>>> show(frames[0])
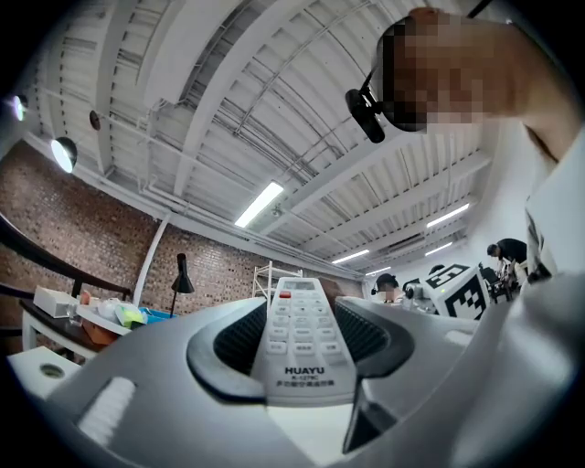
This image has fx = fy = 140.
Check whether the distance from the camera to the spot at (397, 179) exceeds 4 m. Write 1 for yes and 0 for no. 0
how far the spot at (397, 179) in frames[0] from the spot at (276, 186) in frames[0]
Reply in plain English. Approximately 2.25 m.
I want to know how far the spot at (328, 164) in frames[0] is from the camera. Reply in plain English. It's 2.05 m away.
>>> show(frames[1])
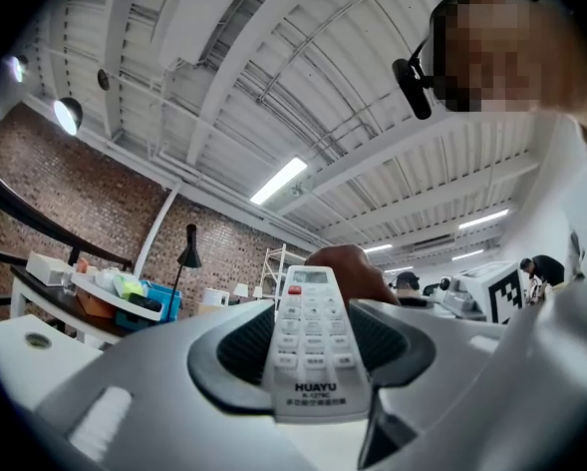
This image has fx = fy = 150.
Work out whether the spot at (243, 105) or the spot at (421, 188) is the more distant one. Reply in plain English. The spot at (421, 188) is further away.
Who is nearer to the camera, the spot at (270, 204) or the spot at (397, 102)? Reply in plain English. The spot at (397, 102), it seems.
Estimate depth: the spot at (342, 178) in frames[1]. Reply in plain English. Roughly 2.04 m from the viewpoint.
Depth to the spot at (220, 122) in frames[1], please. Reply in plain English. I'd say 1.75 m.
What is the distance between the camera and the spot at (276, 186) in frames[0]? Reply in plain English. Estimated at 1.67 m.
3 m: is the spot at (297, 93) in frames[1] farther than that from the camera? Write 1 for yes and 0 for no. 0
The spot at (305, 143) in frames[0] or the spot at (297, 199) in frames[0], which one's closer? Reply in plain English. the spot at (305, 143) in frames[0]
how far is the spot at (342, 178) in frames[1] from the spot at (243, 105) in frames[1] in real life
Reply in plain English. Estimated: 1.69 m.
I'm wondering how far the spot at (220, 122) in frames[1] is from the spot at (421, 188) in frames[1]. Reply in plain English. About 3.55 m apart.
